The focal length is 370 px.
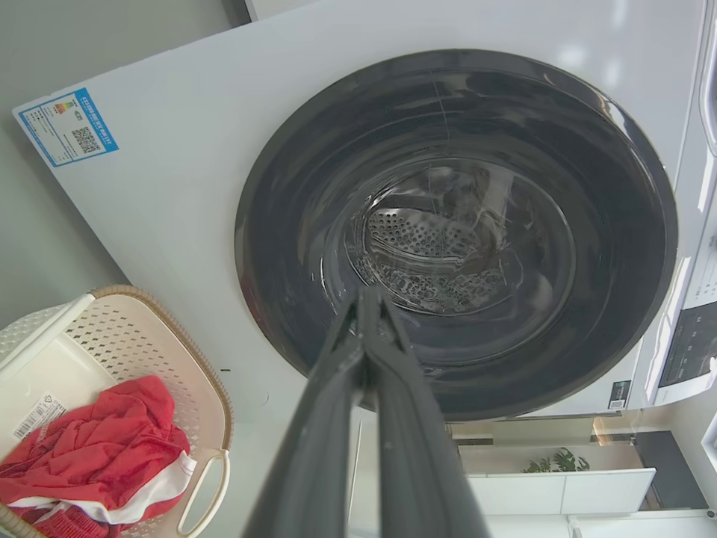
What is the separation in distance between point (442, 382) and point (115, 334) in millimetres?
449

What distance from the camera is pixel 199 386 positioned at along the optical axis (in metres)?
0.518

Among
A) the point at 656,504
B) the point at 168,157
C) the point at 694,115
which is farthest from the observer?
the point at 656,504

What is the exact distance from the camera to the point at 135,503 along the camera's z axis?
0.385 metres

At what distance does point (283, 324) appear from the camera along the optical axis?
500 millimetres

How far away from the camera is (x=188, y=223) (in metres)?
0.483

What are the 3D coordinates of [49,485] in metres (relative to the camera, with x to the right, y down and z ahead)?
(-0.301, 0.211, 0.334)

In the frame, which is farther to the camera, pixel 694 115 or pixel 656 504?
pixel 656 504

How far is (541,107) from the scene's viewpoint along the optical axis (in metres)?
0.320

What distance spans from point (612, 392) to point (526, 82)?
0.433 metres

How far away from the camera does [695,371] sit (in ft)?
1.570

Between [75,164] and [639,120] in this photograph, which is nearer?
[639,120]

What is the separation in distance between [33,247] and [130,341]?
6.33 inches

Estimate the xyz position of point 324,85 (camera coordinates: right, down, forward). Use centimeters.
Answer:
(-3.3, -17.9, 36.3)

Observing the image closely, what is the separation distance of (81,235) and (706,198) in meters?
0.749

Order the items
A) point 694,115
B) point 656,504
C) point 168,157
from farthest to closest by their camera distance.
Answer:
point 656,504
point 168,157
point 694,115

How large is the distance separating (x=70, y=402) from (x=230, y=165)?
1.143 ft

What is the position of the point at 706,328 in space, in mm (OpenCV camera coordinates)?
(447, 75, 443)

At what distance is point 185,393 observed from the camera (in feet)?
1.700

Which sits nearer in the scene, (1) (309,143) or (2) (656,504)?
(1) (309,143)

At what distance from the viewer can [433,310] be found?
0.543 metres

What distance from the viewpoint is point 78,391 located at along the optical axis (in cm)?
44.2

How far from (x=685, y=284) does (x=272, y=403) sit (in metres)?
0.639
